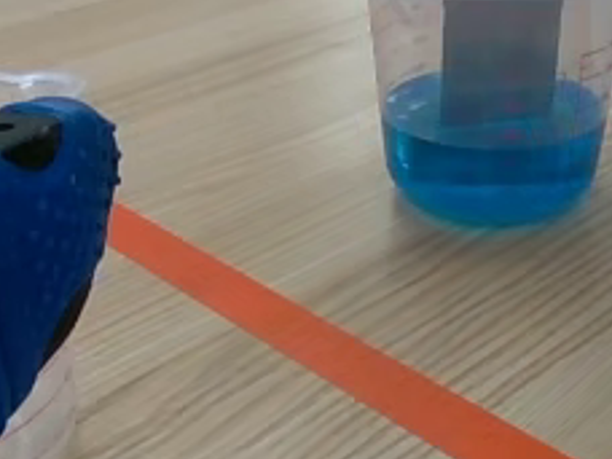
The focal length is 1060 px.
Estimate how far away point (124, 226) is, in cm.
36.9
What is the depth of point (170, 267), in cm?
34.5
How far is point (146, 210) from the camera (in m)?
0.382
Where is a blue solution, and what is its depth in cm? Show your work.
Position in the image: (495, 173)
Edges: (385, 146), (596, 158)
Size in the image = √((596 - 385)² + (158 - 146)²) = 211 px
True size ≈ 7.3 cm
Depth = focal length · true size / size in the image = 1060 · 7.3 / 211 = 36.7 cm
